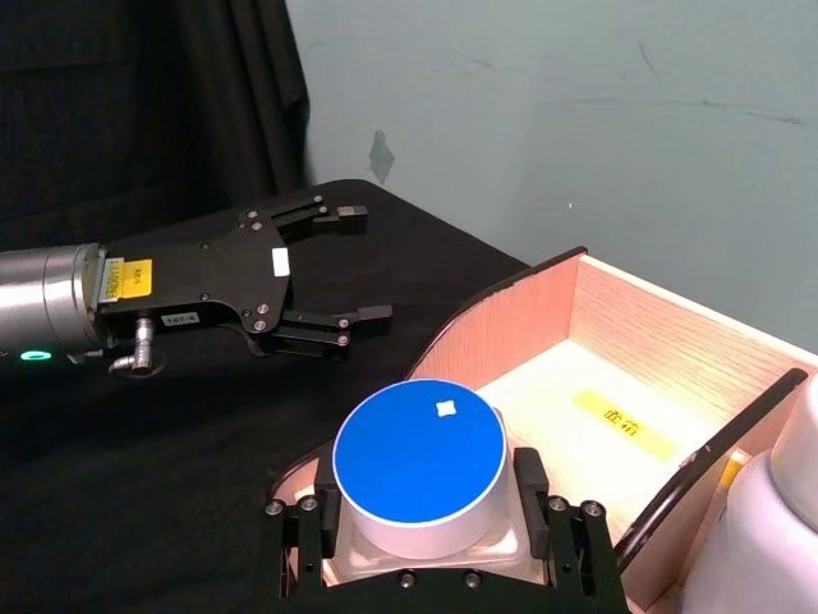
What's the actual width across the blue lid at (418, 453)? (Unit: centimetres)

4.6cm.

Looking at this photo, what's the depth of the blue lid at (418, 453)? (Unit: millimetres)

135mm.

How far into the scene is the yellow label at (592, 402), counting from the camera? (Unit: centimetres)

24.8cm.

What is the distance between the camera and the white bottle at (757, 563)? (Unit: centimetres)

11.3cm.

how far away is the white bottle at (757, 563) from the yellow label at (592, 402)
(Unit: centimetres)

13.6cm.

